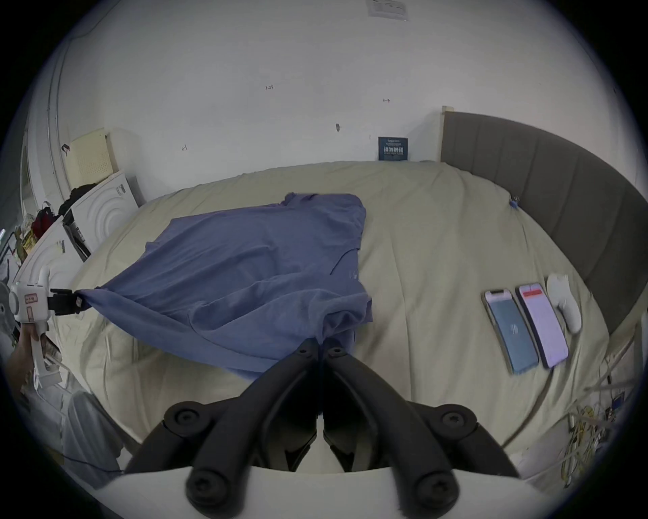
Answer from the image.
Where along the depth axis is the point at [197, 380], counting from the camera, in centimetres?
18.1
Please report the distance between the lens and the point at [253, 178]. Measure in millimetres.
818
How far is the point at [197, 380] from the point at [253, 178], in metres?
0.853
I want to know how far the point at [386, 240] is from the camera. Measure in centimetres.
35.0
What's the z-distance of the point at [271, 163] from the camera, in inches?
39.6
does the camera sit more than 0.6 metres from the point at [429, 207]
no
